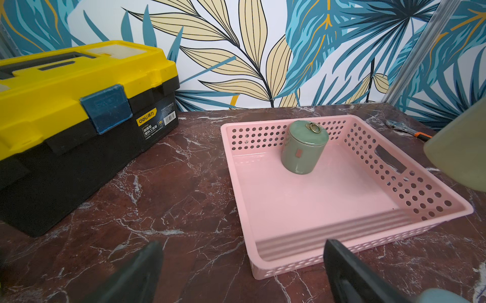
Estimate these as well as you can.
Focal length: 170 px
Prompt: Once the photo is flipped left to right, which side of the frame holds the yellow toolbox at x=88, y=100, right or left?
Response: right

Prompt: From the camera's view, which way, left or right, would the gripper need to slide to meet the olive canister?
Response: right

